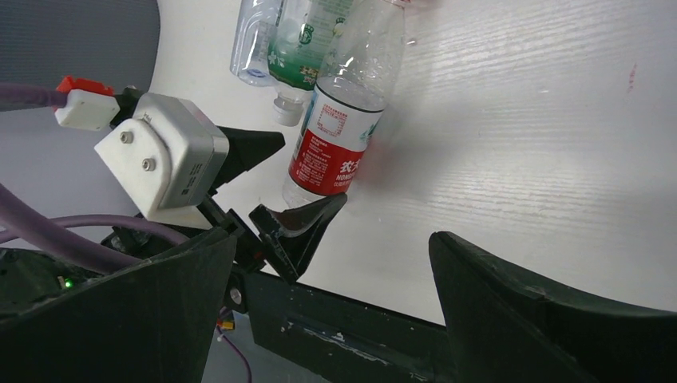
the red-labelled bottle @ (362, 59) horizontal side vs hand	Right
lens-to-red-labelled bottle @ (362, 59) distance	0.267m
